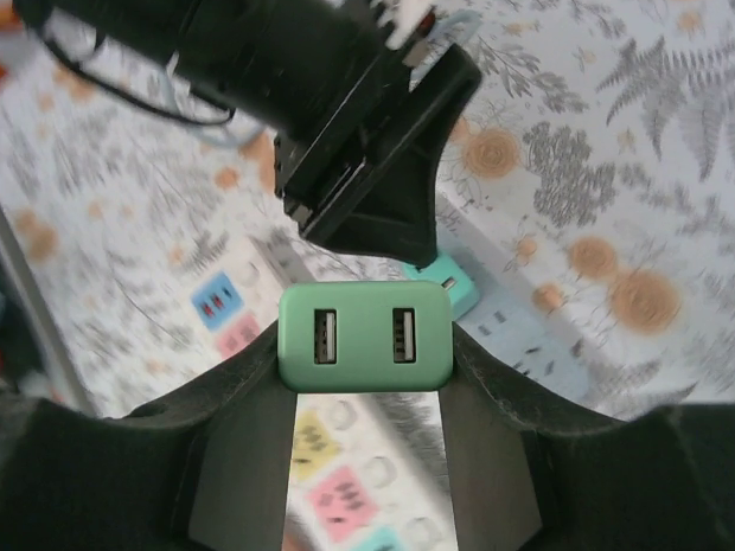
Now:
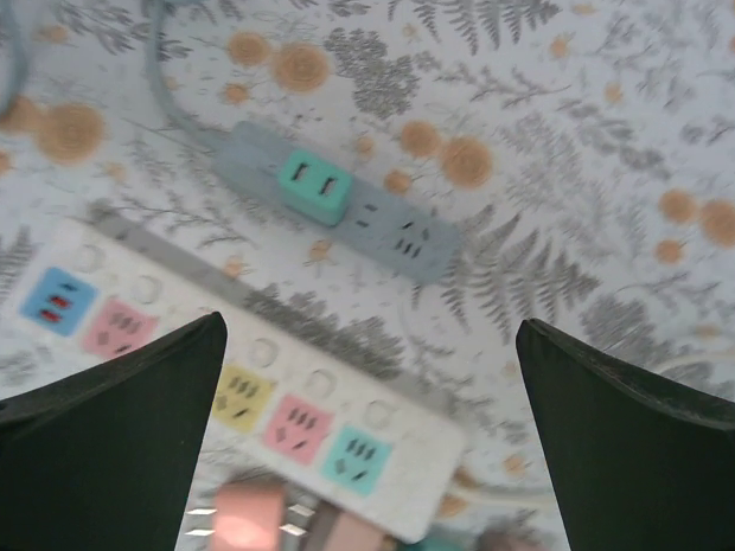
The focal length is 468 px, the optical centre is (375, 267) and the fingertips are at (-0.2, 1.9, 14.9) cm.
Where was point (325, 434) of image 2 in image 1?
[364, 523]
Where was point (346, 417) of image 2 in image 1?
[389, 519]
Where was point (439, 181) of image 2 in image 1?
[598, 313]
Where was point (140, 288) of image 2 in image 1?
[271, 315]
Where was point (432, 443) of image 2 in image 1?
out of view
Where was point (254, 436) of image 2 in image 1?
[303, 488]
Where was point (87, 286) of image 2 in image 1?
[238, 296]
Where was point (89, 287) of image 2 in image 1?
[239, 298]
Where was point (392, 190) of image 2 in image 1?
[539, 305]
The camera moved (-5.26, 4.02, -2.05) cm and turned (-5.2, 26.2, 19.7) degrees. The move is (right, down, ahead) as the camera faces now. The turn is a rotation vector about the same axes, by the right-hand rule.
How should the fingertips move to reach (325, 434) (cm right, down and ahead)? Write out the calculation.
In image 1: (364, 523)
Lens distortion: small
Without the rotation = (364, 523) rotated by (5.2, -26.2, -19.7) degrees = (231, 513)
Disparity in x = 231 − 325 = -94 px
Pixels from centre = 231 − 375 = -144 px
Depth = (focal length × move right − pixels from centre × move ahead) ÷ disparity = (468 × (-5.26) − (-144) × (-2.05)) ÷ (-94) = (-2461.68 − 295.2) ÷ (-94) = -2756.88 ÷ (-94) = 29.3 cm
Right of the camera = (x − centre x) × depth ÷ focal length = (325 − 375) × 29.3 ÷ 468 = -3.1 cm
Down from the camera = (y − centre y) × depth ÷ focal length = (434 − 267) × 29.3 ÷ 468 = 10.5 cm
Offset = (right, down, depth) − fingertips = (-3.1, 10.5, 29.3) − (-0.2, 1.9, 14.9) = (-2.9, 8.6, 14.4) cm
Between the fingers? no
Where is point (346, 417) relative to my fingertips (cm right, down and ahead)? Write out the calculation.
In image 1: (389, 519)
Lens distortion: small
Without the rotation = (389, 519) rotated by (5.2, -26.2, -19.7) degrees = (254, 496)
Disparity in x = 254 − 346 = -92 px
Pixels from centre = 254 − 375 = -121 px
Depth = (focal length × move right − pixels from centre × move ahead) ÷ disparity = (468 × (-5.26) − (-121) × (-2.05)) ÷ (-92) = (-2461.68 − 248.05) ÷ (-92) = -2709.73 ÷ (-92) = 29.5 cm
Right of the camera = (x − centre x) × depth ÷ focal length = (346 − 375) × 29.5 ÷ 468 = -1.8 cm
Down from the camera = (y − centre y) × depth ÷ focal length = (417 − 267) × 29.5 ÷ 468 = 9.5 cm
Offset = (right, down, depth) − fingertips = (-1.8, 9.5, 29.5) − (-0.2, 1.9, 14.9) = (-1.6, 7.6, 14.6) cm
Between the fingers? no
